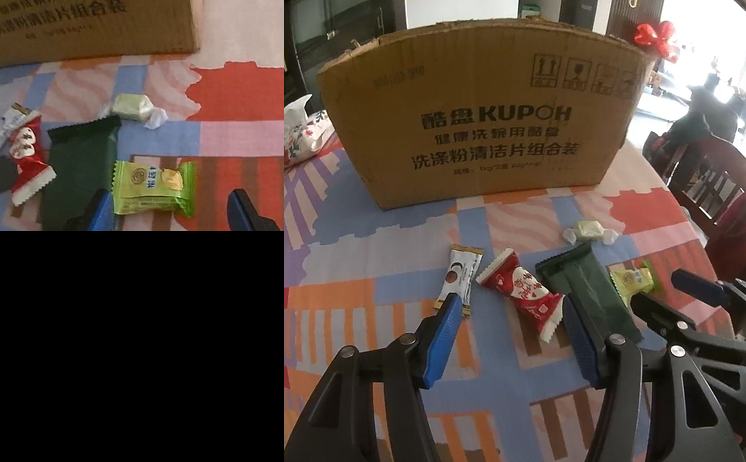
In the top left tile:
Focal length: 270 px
please estimate depth for the spot at 133,167
Don't use digits.
fifteen centimetres

Estimate how far the spot at 25,70 lies from the spot at 111,201 in the physical scene. Don't use digits.
nineteen centimetres

Who is nearer to the camera, the spot at 120,84 or the spot at 25,70?
the spot at 120,84

Work out how far the spot at 181,80 is from the spot at 120,84. Don't use digits.
five centimetres

For this image, determine the depth of the spot at 148,174. Don't use digits.
fourteen centimetres

how far away is the spot at 259,44 from the spot at 148,174
Don't use digits.
fourteen centimetres

Measured from the camera, is the spot at 111,201 farther than the spot at 259,44? True or false?
false

Estimate the camera's range to the spot at 181,80. Don't use digits.
nineteen centimetres

